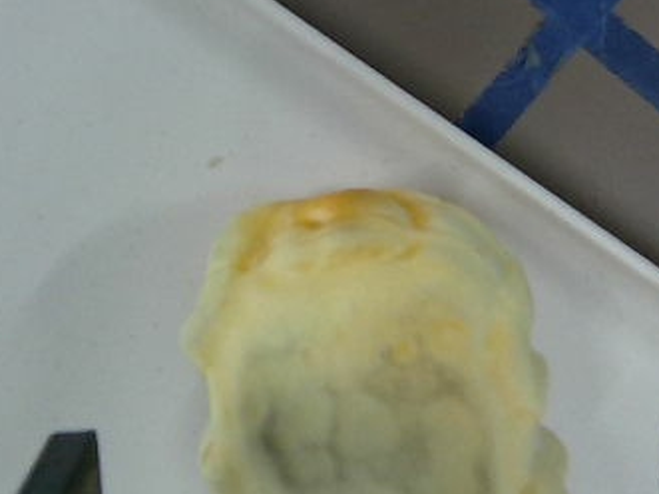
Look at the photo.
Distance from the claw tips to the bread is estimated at 8 mm.
